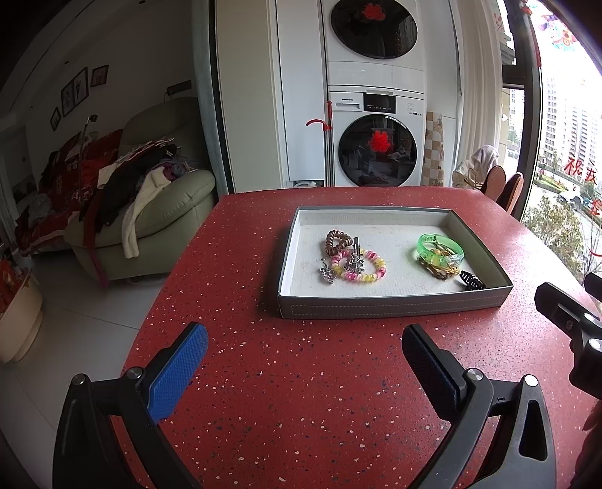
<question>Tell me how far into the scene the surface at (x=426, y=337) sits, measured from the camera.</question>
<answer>8.5 centimetres.</answer>
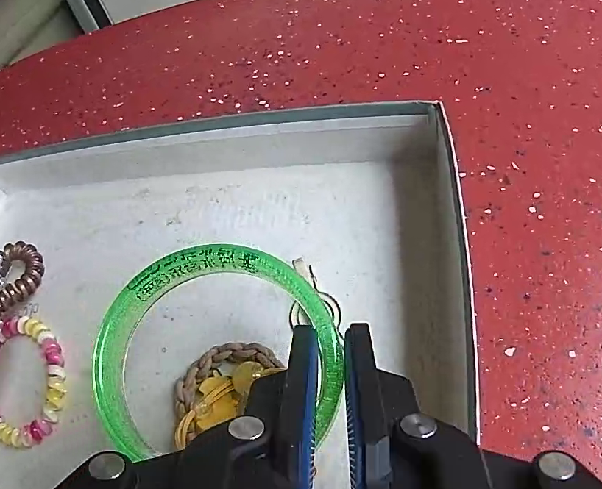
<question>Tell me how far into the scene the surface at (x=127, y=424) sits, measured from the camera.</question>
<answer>12.5 centimetres.</answer>
